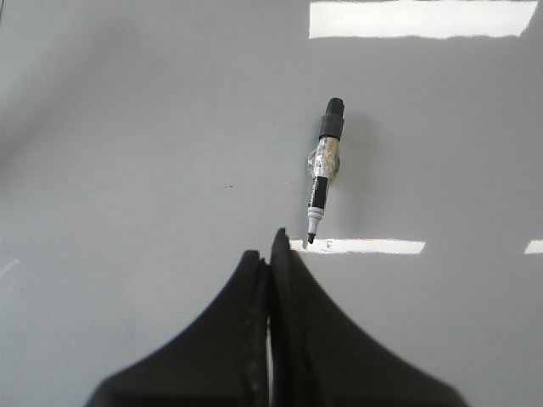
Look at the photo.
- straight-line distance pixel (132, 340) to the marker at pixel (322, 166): 0.220 m
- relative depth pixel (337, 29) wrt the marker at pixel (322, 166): 0.062 m
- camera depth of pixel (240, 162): 0.391 m
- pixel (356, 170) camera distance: 0.394 m
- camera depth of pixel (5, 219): 0.370 m
